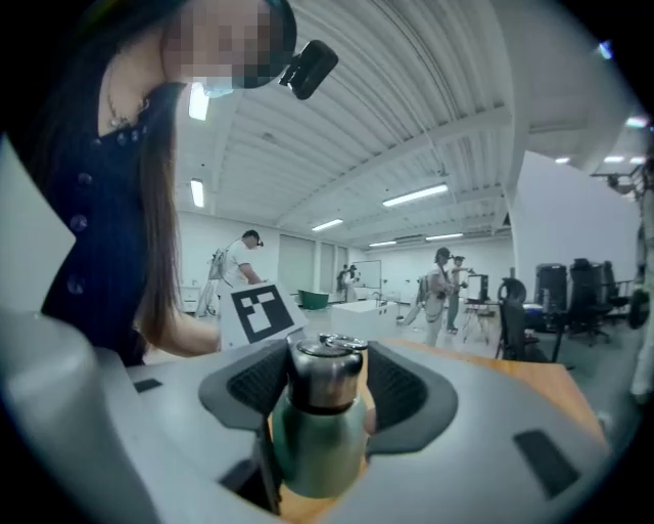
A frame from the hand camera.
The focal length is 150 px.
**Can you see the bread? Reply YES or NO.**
NO

**Where in the image can you see the lid? Not visible? Then just say "absent".**
(x=327, y=370)

**Depth order question: does the point at (x=299, y=199) come after the point at (x=416, y=194) going away from the camera? Reply YES or NO.**
YES

